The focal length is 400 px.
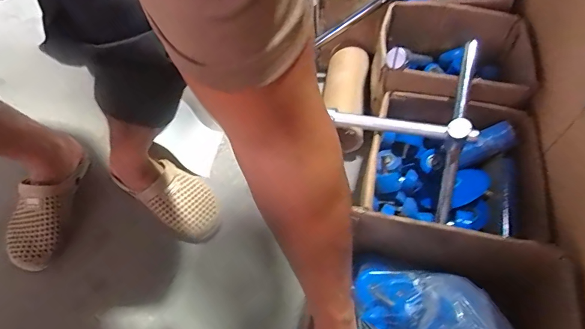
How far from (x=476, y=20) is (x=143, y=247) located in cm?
84.5

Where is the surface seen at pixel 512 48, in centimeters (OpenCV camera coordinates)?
(44.6, -23.6, 81.2)

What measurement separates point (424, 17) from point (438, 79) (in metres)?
0.267

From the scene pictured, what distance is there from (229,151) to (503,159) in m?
0.560

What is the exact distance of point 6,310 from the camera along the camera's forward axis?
0.687m

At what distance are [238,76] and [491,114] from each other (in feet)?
2.178

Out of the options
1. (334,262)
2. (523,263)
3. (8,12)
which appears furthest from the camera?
(8,12)

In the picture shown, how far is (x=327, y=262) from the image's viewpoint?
0.354 metres

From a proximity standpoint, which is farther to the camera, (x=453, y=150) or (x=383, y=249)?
(x=453, y=150)

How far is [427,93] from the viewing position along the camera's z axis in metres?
0.737

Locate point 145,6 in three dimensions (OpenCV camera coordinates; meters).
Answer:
(-0.077, -0.083, 0.210)

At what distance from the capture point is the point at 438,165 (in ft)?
2.366

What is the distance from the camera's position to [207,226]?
0.726m

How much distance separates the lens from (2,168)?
0.816 meters

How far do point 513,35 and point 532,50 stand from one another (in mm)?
52

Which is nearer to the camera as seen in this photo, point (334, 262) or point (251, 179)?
point (251, 179)

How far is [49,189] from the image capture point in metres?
0.702

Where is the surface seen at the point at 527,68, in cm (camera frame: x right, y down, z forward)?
(46.1, -18.9, 78.5)

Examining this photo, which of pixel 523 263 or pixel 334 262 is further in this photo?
pixel 523 263

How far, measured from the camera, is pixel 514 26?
794 mm

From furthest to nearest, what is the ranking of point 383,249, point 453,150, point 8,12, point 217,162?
point 8,12
point 217,162
point 453,150
point 383,249

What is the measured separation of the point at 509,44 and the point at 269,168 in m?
0.729

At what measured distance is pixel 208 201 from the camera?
29.28 inches
